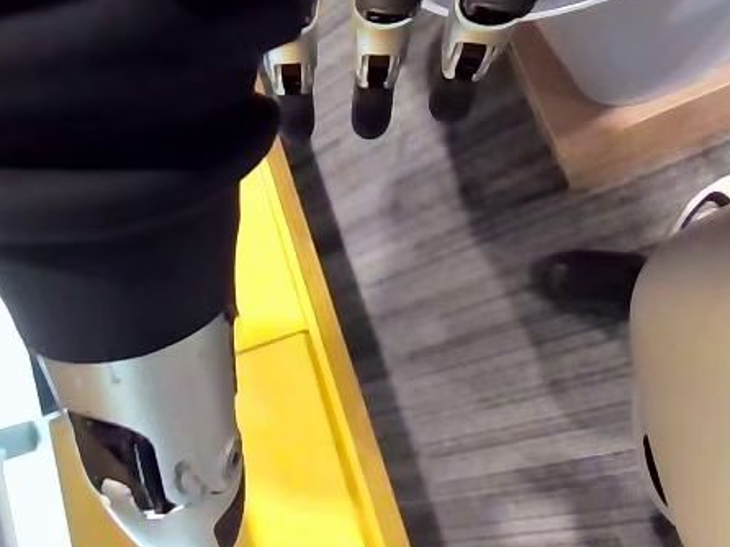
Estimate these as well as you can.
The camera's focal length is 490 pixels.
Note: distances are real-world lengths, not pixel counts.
<question>Calculate the distance from the point at (x=372, y=325) to the point at (x=549, y=469).</question>
<answer>Approximately 25.9 cm</answer>
<question>depth of the point at (x=549, y=469)</question>
<answer>Approximately 60.8 cm</answer>
<question>Range to the point at (x=560, y=292)?</question>
<answer>Approximately 59.6 cm</answer>
